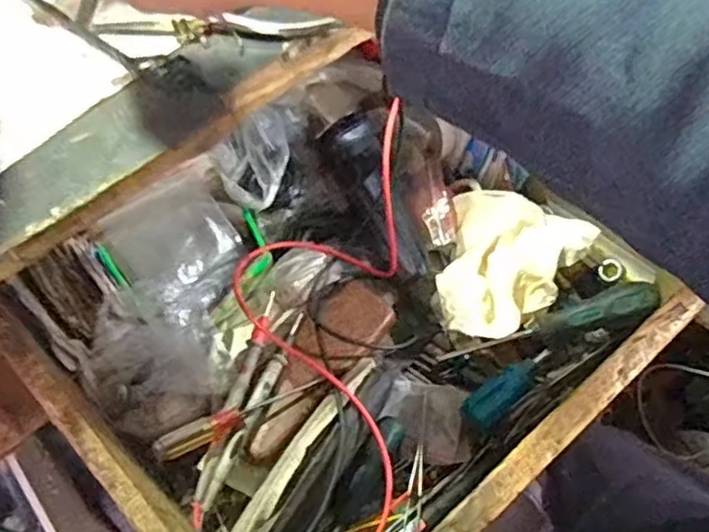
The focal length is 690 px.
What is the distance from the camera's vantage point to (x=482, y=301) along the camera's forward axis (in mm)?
511

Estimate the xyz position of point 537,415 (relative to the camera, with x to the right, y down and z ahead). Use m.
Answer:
(0.133, 0.109, 0.488)

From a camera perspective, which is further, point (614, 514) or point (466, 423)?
point (614, 514)

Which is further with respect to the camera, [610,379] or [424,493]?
[424,493]

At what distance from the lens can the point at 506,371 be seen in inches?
19.25

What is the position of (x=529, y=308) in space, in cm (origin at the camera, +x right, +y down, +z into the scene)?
(13.1, 3.2, 50.5)

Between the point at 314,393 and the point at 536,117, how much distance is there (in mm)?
271

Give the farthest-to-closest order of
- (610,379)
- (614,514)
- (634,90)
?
(614,514) > (610,379) > (634,90)

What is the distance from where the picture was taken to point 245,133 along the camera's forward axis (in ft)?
1.772

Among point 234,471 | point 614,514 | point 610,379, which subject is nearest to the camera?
point 610,379

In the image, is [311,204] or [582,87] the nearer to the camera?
[582,87]

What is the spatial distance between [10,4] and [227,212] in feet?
0.603

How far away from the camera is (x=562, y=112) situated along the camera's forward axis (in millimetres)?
267

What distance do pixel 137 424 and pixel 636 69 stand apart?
0.382m

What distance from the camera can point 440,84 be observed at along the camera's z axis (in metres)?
0.287

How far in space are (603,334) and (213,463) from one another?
0.987 feet

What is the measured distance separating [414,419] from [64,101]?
0.305 meters

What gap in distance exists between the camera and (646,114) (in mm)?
254

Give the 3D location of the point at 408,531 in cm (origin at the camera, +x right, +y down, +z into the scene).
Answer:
(3.7, 18.0, 45.6)

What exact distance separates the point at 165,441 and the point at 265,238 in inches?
7.18

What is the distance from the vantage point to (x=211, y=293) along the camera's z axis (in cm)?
51.2

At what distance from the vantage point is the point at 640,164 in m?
0.263

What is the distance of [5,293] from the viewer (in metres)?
0.470
